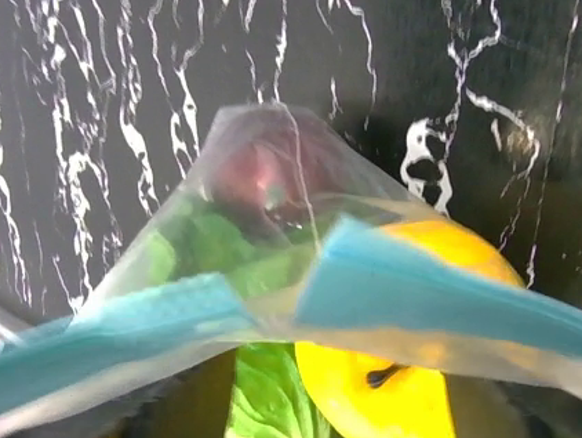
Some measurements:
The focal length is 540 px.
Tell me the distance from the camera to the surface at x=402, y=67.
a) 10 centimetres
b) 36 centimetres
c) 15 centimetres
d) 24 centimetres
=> d)
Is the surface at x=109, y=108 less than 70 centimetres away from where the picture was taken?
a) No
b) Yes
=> b)
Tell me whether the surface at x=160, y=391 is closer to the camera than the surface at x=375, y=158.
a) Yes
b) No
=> a)
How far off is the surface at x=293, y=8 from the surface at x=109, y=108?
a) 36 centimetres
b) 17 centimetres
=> b)
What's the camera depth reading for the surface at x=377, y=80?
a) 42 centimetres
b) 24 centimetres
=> b)
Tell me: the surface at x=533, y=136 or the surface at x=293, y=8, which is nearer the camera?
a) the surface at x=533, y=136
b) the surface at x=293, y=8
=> a)
